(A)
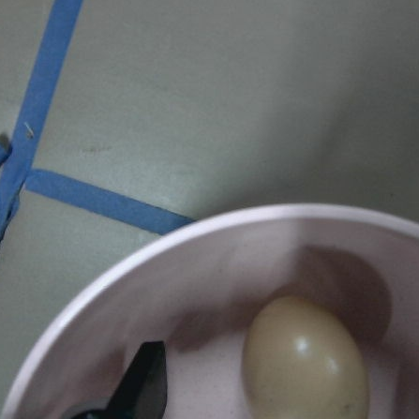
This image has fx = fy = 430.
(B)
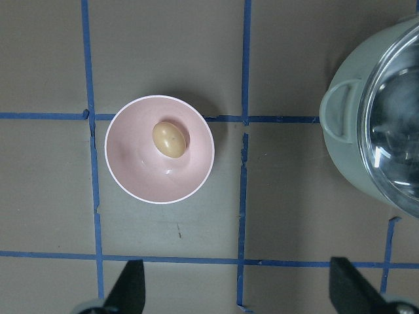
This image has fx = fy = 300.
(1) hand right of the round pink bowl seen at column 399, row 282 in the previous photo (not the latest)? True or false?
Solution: false
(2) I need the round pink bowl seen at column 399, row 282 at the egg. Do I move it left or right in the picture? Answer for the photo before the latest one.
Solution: left
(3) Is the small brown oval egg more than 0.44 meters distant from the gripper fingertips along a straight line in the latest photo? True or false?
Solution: false
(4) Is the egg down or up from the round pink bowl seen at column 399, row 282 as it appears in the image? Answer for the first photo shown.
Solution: down
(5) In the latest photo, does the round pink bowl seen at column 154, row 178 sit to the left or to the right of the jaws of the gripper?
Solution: left
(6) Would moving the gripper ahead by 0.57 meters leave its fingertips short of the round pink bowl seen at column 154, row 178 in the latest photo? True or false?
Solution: false
